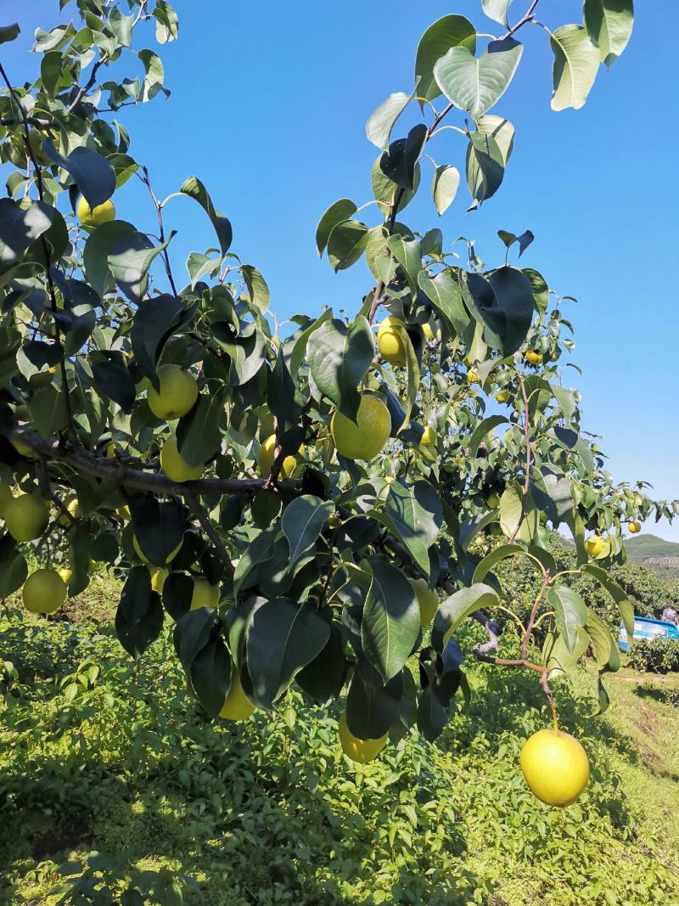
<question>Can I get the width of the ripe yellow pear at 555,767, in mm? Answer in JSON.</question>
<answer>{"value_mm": 76}</answer>
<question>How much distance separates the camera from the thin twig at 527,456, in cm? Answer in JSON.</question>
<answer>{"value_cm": 86.2}</answer>
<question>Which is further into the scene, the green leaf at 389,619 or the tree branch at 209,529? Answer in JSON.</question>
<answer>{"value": "tree branch"}</answer>
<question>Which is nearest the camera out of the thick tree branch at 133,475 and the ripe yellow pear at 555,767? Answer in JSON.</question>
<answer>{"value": "ripe yellow pear"}</answer>
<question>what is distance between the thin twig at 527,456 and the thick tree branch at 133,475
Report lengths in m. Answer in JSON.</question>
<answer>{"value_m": 0.448}</answer>
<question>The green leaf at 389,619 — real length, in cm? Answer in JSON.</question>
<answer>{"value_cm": 10.3}</answer>
